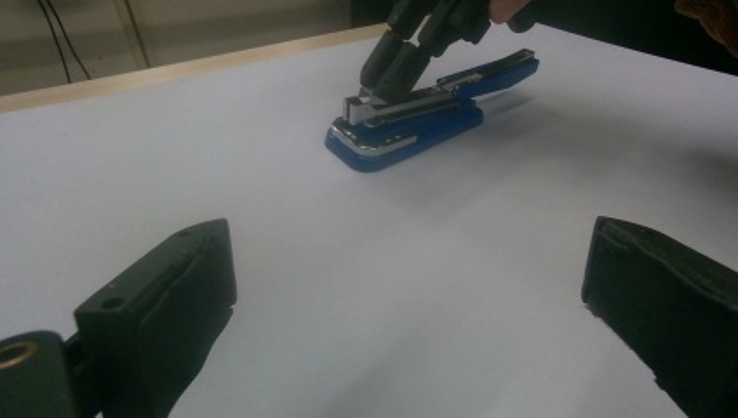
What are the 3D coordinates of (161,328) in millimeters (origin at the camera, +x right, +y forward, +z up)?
(-36, 65, -21)

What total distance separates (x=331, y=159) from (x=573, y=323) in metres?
0.179

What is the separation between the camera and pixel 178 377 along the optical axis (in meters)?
0.070

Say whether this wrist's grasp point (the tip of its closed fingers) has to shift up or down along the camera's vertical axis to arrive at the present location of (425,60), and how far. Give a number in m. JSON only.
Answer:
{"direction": "up", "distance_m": 0.104}

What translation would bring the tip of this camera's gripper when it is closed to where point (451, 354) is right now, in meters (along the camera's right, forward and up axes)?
(0.026, 0.051, -0.057)

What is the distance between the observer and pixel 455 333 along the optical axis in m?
0.171

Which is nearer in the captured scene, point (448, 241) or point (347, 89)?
point (448, 241)

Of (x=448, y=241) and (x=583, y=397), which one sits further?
(x=448, y=241)

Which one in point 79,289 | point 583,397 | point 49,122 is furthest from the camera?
point 49,122

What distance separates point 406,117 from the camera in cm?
27.7

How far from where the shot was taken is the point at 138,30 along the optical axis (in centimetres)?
123.6

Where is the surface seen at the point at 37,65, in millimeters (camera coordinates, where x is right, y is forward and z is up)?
(-963, 1091, 417)

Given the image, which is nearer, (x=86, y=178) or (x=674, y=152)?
(x=86, y=178)

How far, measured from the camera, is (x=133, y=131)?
0.289 m

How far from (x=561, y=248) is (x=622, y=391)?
0.263ft

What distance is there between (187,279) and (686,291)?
0.287ft

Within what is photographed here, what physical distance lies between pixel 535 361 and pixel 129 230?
0.717ft

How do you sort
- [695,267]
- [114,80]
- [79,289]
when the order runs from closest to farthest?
1. [695,267]
2. [79,289]
3. [114,80]

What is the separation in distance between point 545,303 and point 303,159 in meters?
0.178

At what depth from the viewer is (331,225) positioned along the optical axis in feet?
0.725

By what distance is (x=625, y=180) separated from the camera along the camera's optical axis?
270 millimetres

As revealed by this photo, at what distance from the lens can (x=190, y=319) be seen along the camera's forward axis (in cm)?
7.4

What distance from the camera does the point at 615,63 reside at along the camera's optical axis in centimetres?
45.2

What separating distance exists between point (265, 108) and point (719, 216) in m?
0.341

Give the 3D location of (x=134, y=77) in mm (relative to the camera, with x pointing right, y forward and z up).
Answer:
(-256, 412, 144)

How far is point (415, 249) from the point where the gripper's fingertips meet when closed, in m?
0.099

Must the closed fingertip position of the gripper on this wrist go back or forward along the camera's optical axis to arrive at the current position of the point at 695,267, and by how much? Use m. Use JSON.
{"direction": "back", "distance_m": 0.050}
